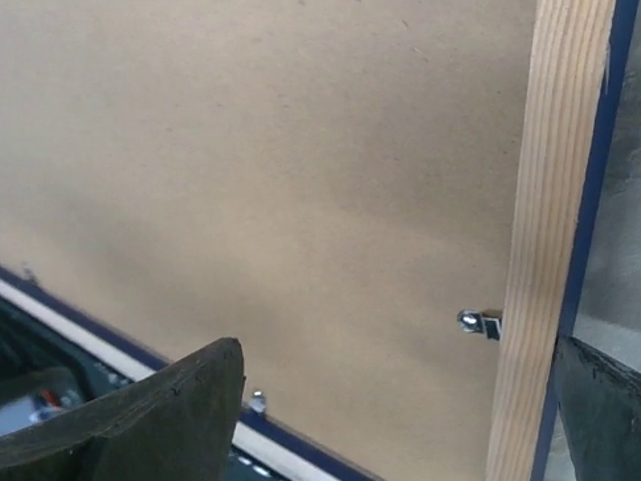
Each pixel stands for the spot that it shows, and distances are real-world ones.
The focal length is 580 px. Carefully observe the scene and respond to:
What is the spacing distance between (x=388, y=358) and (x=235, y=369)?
83 millimetres

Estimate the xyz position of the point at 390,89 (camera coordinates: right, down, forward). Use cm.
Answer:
(1.9, -4.2, 15.8)

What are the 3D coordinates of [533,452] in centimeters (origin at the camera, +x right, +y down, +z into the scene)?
(6.3, 6.3, 16.2)

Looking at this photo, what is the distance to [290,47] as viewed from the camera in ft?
0.571

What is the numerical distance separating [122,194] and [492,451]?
0.201 m

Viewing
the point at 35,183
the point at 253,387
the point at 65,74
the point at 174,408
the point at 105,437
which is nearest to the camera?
the point at 105,437

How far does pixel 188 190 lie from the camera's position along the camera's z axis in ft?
0.803

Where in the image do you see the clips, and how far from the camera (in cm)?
(477, 318), 17.3 cm

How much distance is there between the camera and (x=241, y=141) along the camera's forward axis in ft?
0.685

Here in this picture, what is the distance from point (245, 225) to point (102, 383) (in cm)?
26.8

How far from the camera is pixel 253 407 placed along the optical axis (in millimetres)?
303

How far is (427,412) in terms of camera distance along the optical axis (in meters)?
0.214

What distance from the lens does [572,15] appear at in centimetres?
10.4

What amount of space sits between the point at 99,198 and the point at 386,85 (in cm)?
18.9

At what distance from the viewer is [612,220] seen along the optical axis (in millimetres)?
133

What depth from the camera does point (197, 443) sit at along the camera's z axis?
4.69 inches

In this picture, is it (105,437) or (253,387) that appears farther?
(253,387)

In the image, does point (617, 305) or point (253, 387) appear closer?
point (617, 305)
